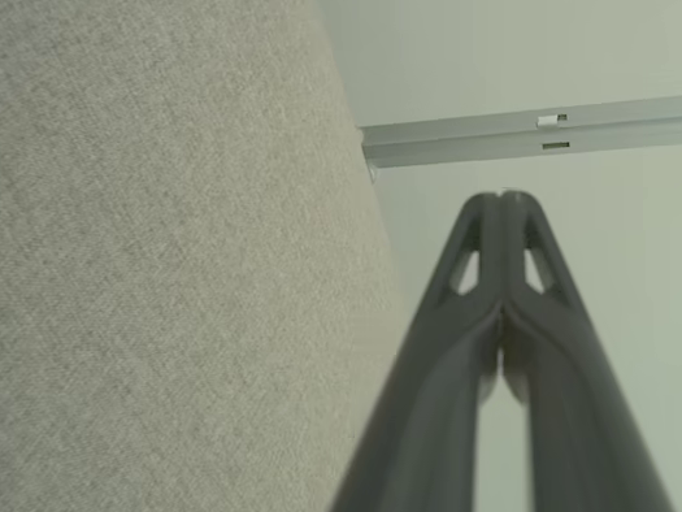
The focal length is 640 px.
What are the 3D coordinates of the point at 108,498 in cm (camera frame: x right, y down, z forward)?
(-6.2, 6.6, 20.0)

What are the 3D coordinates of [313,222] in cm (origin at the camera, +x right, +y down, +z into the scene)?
(-1.2, -1.6, 32.7)

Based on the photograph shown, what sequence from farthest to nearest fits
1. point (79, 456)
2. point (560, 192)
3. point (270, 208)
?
point (560, 192)
point (270, 208)
point (79, 456)

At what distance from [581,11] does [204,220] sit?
491 millimetres

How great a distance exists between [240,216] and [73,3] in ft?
0.330

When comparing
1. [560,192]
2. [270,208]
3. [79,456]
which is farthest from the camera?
[560,192]

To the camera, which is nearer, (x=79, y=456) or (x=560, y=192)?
(x=79, y=456)

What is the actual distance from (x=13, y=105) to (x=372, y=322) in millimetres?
258

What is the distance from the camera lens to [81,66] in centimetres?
19.1

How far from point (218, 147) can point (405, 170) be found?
1.840ft

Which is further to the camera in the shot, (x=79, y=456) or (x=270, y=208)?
(x=270, y=208)

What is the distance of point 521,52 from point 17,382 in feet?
1.900

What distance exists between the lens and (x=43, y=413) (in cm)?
18.0

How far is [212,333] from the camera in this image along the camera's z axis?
0.802 ft

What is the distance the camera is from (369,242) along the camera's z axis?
1.319 ft

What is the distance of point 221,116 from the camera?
0.838 feet

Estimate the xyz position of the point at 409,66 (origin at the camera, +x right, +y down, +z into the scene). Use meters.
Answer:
(0.076, -0.207, 0.688)

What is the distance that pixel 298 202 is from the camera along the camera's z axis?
314mm

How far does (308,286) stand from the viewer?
31.7 centimetres

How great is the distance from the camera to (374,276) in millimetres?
407

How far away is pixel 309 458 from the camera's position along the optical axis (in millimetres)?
312

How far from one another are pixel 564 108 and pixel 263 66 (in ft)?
1.533
